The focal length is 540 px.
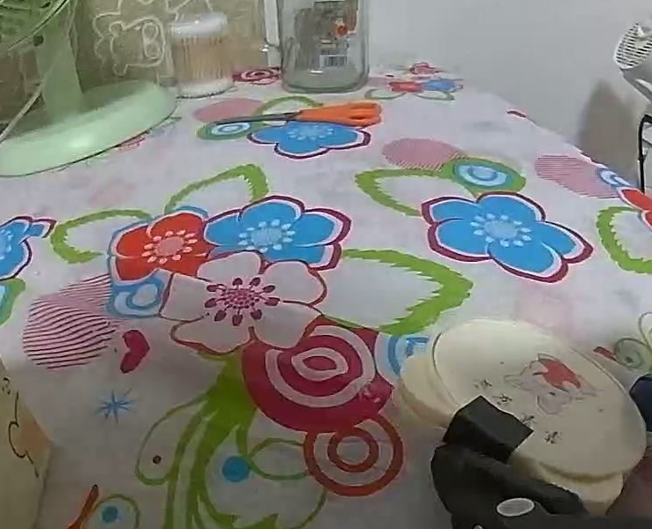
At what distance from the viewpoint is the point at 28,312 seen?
228mm

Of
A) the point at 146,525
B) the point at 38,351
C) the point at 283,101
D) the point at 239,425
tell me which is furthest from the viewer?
the point at 283,101

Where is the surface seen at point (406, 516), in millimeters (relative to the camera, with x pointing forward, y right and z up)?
(136, 22, -68)

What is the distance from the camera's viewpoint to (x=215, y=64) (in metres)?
0.487

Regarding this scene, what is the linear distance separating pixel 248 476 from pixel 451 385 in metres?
0.065

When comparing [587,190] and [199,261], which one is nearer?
[199,261]

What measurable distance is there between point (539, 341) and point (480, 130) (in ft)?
0.811

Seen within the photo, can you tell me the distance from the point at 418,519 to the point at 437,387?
0.123ft

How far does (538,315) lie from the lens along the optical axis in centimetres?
20.3

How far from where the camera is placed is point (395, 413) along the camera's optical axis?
0.166 meters

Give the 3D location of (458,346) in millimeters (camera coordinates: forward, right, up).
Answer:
(161, 40, -25)

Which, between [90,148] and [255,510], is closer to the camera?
[255,510]

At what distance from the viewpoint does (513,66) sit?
2.146 ft

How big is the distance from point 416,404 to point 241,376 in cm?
6.8

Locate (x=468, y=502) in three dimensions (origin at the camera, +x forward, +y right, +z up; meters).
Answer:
(0.108, 0.031, -0.052)

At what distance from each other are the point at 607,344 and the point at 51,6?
393 mm

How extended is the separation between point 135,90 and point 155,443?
0.394m

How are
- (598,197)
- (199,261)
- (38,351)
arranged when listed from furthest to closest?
(598,197) → (199,261) → (38,351)

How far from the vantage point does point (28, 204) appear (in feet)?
1.110

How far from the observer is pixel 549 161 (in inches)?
13.11

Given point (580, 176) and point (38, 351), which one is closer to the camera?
point (38, 351)

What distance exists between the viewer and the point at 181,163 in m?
0.354

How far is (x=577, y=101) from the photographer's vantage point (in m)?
0.705
